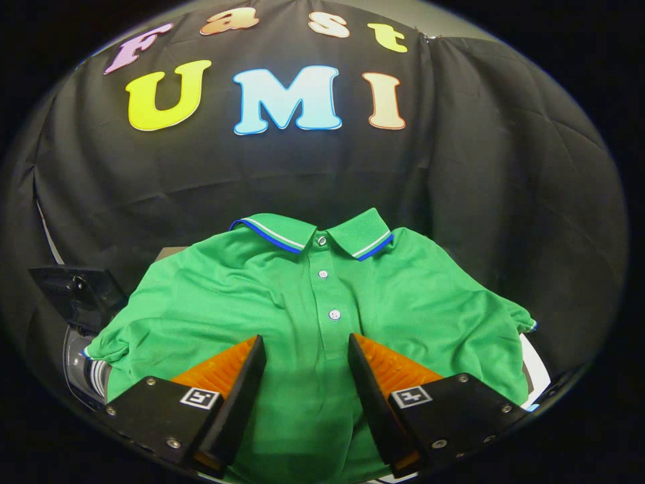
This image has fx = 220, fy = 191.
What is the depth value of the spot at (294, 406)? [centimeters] 9.6 cm
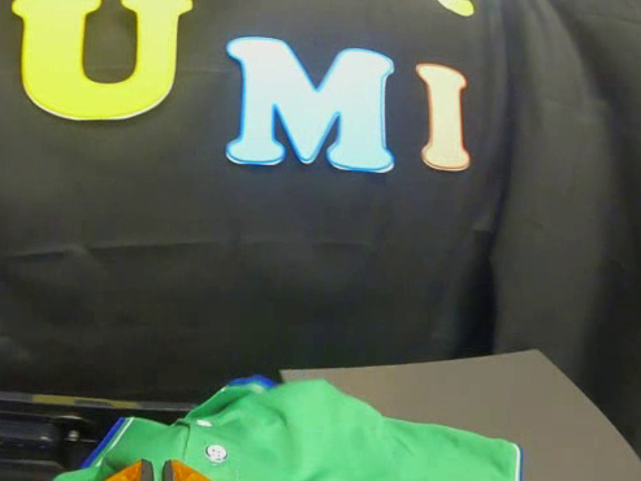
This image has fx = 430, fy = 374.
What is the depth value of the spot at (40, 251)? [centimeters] 64.2 cm
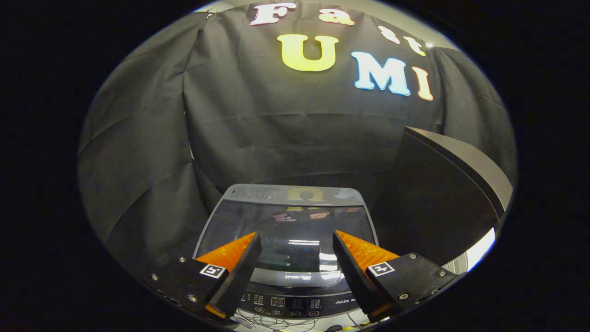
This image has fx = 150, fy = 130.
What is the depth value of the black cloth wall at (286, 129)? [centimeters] 71.3 cm
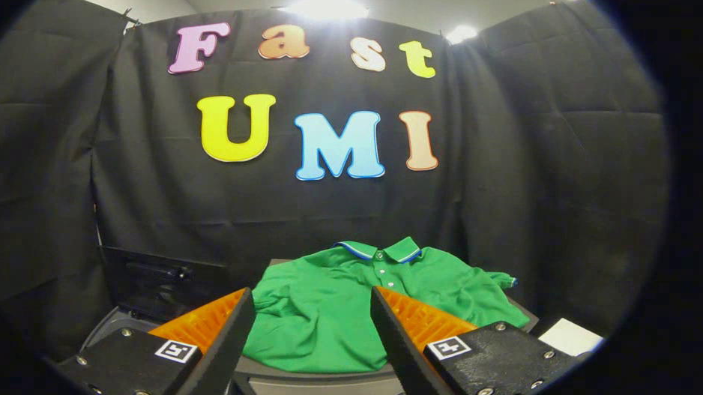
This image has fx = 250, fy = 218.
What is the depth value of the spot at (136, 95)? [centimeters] 61.1 cm
